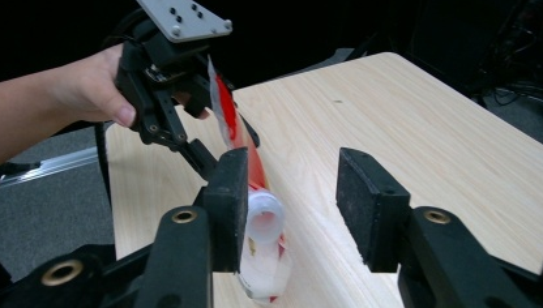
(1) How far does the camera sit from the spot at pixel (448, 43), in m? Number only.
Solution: 1.343
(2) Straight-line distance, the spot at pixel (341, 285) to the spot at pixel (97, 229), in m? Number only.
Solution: 1.012
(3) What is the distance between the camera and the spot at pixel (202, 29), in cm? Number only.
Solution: 22.5
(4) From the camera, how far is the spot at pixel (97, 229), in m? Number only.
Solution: 1.010
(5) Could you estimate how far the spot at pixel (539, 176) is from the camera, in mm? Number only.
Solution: 384
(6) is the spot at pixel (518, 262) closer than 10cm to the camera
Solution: nope
